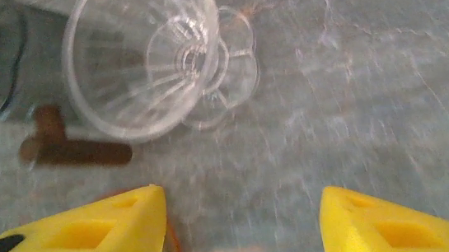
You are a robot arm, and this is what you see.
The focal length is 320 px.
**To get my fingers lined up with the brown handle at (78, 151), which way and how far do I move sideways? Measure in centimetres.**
left: 10.7 cm

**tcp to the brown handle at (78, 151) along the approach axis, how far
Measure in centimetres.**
approx. 9.8 cm

